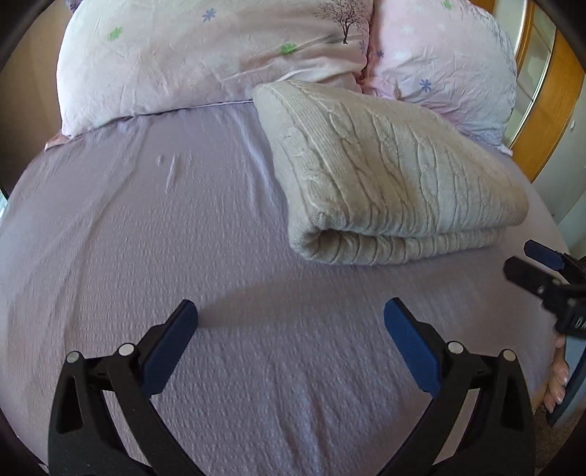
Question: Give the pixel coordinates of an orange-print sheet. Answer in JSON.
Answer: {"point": null}

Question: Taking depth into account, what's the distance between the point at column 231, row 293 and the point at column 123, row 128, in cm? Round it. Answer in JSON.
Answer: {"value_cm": 28}

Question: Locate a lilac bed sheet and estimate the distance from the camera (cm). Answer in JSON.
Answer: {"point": [147, 234], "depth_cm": 13}

